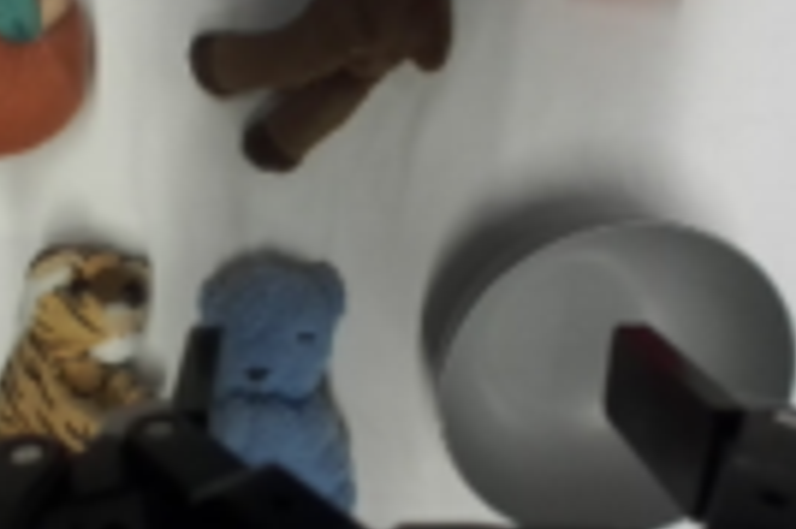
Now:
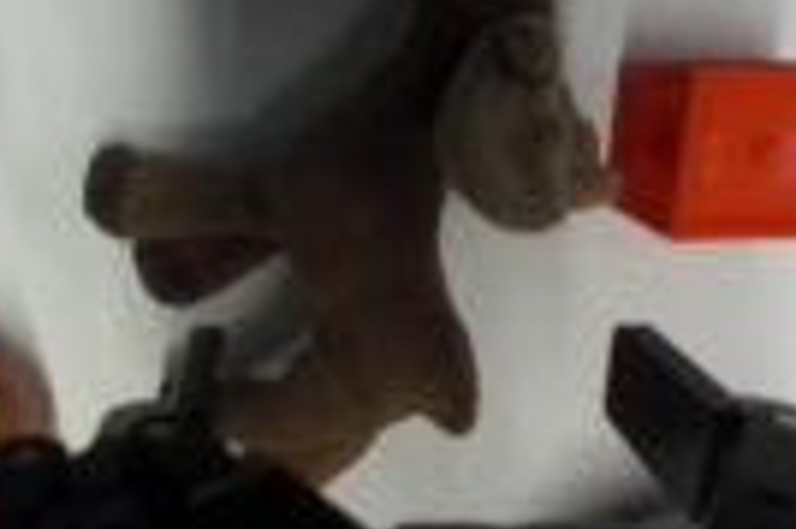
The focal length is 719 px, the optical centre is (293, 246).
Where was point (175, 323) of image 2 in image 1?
out of view
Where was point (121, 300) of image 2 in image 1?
out of view
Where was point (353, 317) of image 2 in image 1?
out of view
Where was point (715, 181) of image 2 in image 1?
out of view
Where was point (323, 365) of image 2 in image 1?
out of view
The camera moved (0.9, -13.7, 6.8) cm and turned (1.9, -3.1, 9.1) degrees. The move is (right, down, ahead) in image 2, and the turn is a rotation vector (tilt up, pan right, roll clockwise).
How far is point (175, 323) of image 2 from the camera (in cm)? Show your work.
Match in image 1: out of view, so can't triangulate
Estimated depth ≈ 29.5 cm
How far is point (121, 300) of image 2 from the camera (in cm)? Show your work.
Match in image 1: out of view, so can't triangulate
Estimated depth ≈ 29.2 cm
